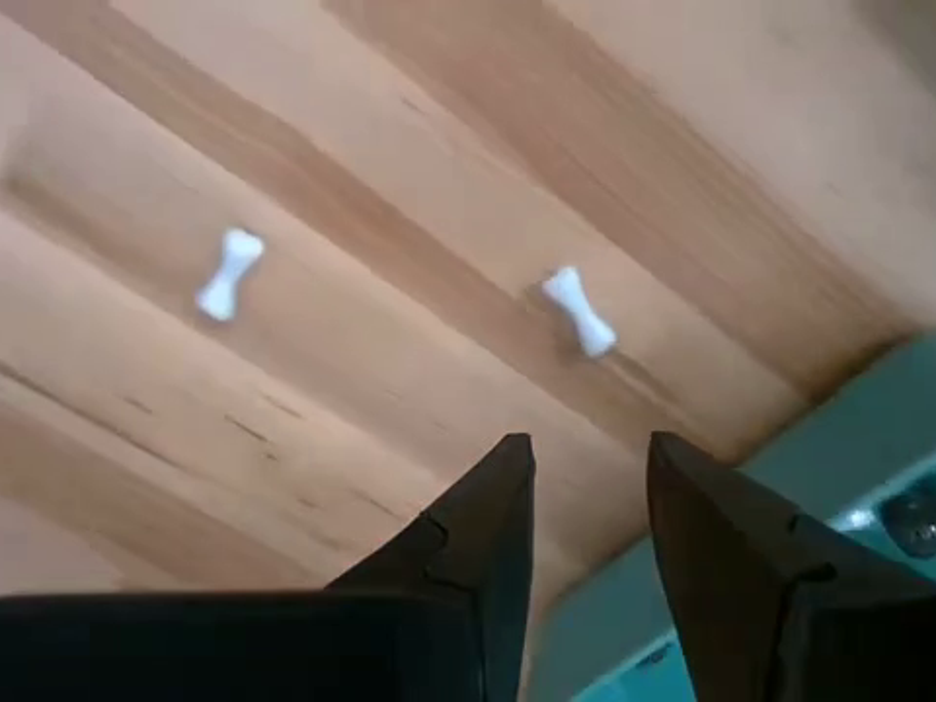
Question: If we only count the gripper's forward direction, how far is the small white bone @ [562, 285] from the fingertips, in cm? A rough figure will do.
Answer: 6 cm or so.

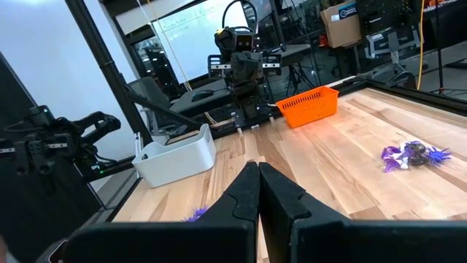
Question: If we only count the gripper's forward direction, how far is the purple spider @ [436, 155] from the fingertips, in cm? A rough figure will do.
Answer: 22 cm or so.

